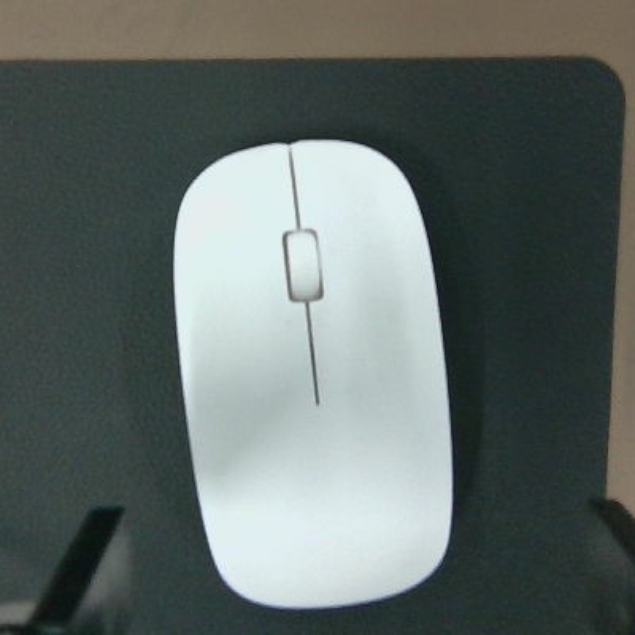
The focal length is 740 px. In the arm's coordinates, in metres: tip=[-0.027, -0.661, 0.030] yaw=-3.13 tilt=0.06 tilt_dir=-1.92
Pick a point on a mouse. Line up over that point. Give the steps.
Mouse: at (310, 365)
Spot straight below the gripper: (346, 507)
Gap right in the image ≈ -0.008 m
Gap up in the image ≈ 0.033 m
Image right, in the arm's axes = (cos(yaw), sin(yaw)) = (cos(-3.13), sin(-3.13)) = (-1.000, -0.012)
Image up, in the arm's axes = (-sin(yaw), cos(yaw)) = (0.012, -1.000)
Move = gap right × image right + gap up × image up = -0.008 × (-1.000, -0.012) + 0.033 × (0.012, -1.000) = (0.008, -0.033) m
Goal = tip + move = (-0.027, -0.661) + (0.008, -0.033) = (-0.019, -0.694) m
Length of the move = √(0.008² + (-0.033)²) = 0.034 m
Lined up to begin with (within 0.02 m)? 0.034 ≥ 0.02, so no
